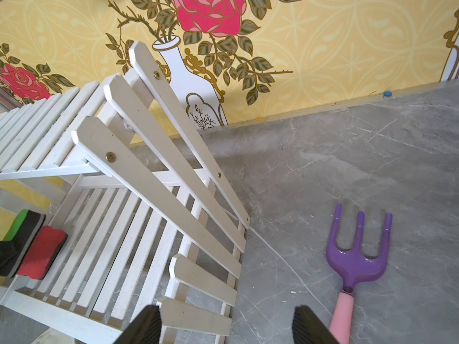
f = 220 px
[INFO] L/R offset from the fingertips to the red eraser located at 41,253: left: 10.5 in
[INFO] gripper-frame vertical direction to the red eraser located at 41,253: down
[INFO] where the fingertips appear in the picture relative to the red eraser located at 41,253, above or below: below
